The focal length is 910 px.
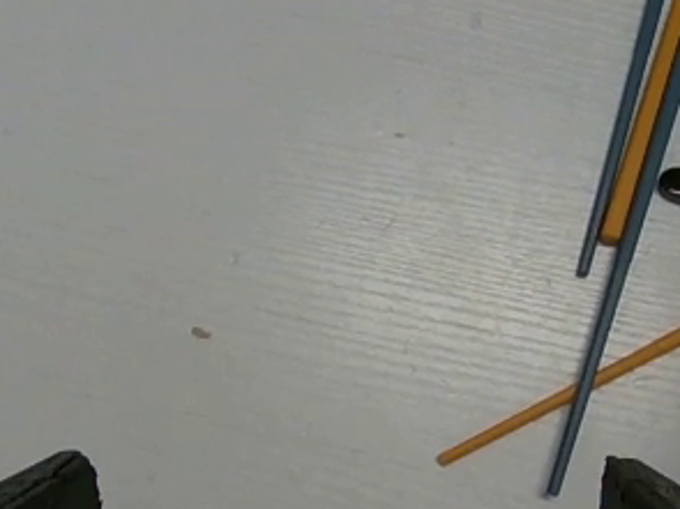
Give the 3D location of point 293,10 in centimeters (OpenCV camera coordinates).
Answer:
(-1.7, -9.0, 35.3)

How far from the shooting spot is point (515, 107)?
337mm

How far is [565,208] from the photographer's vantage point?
0.326 m

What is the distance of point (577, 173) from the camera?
12.95 inches

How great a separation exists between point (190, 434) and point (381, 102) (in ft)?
0.456

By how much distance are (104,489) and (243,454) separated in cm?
5.1

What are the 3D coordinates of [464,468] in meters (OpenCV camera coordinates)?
(0.044, 0.075, 0.308)

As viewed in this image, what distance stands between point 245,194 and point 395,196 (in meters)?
0.055

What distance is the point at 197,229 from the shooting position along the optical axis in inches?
13.24

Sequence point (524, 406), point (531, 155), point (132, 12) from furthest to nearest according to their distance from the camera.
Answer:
1. point (132, 12)
2. point (531, 155)
3. point (524, 406)

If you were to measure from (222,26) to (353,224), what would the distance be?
91mm

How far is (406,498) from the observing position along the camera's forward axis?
307 millimetres

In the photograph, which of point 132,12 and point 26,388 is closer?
point 26,388

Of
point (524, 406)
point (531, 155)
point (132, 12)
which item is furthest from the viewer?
point (132, 12)

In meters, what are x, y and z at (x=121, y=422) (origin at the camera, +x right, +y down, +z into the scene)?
(-0.078, 0.061, 0.322)

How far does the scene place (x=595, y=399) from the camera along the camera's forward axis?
0.310 metres

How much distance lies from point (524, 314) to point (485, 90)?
0.084 meters

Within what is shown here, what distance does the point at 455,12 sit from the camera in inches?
13.66

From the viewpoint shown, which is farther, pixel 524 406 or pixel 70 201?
pixel 70 201

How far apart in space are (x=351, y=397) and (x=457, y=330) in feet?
0.146

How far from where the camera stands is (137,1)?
0.359 m

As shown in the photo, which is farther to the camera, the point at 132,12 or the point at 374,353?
the point at 132,12

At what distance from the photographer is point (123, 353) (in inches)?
12.92
